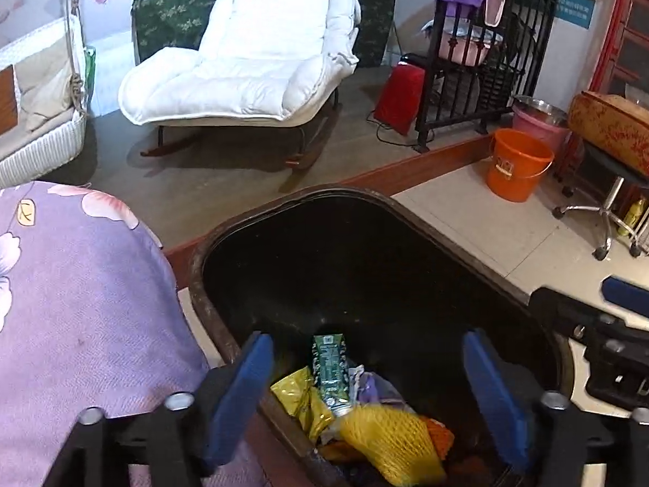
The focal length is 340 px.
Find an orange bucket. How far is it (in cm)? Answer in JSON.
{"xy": [520, 164], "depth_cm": 127.8}
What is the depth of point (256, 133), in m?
1.36
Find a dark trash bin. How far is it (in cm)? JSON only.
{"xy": [312, 202], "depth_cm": 32.1}
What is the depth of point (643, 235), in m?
1.25
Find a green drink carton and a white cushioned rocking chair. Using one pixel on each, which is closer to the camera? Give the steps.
Green drink carton: at (331, 366), depth: about 42.3 cm
White cushioned rocking chair: at (257, 60), depth: about 117.7 cm
Comparison: 42.3 < 117.7
Answer: green drink carton
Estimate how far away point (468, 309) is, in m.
0.29
